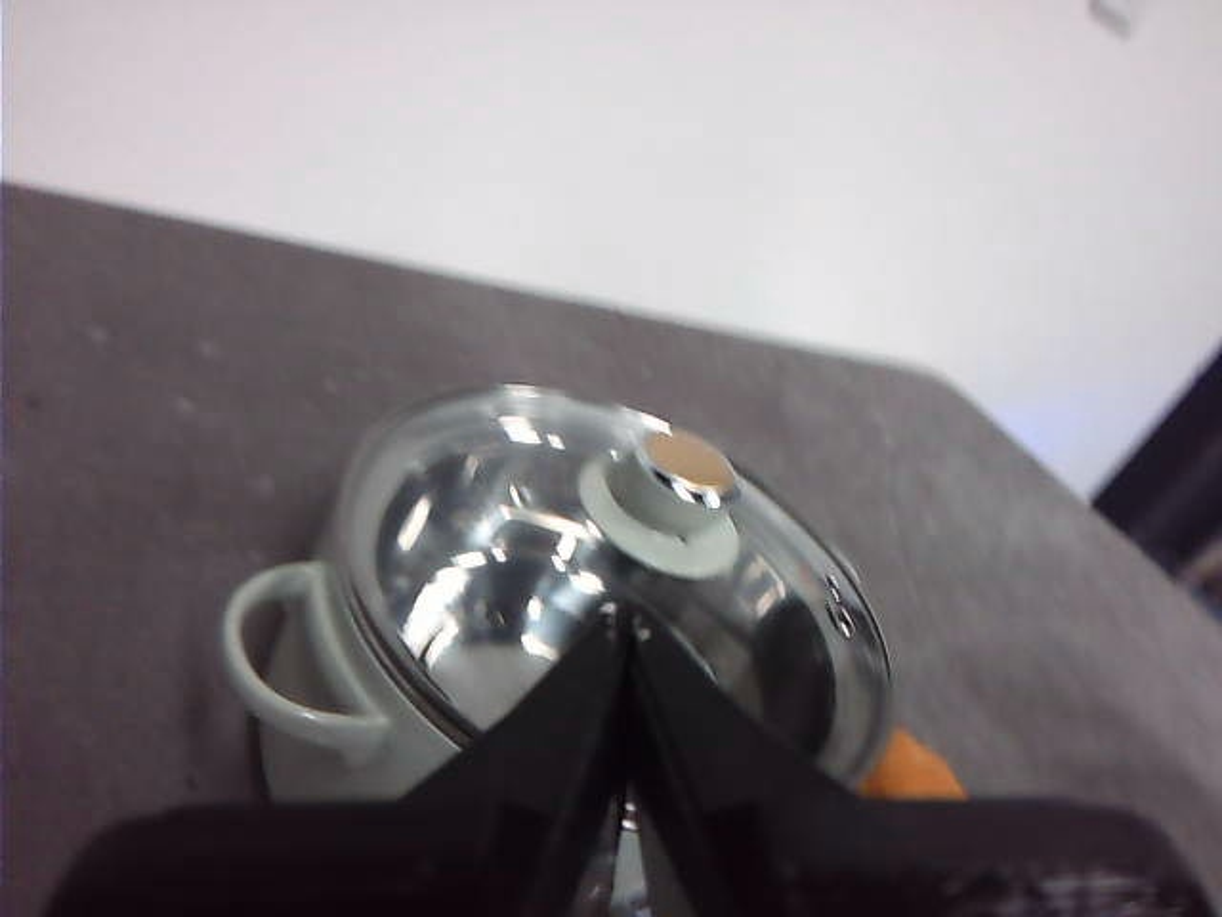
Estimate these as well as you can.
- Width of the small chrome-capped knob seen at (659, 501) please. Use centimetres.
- 5.4 cm
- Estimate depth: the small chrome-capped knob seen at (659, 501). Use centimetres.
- 31.5 cm
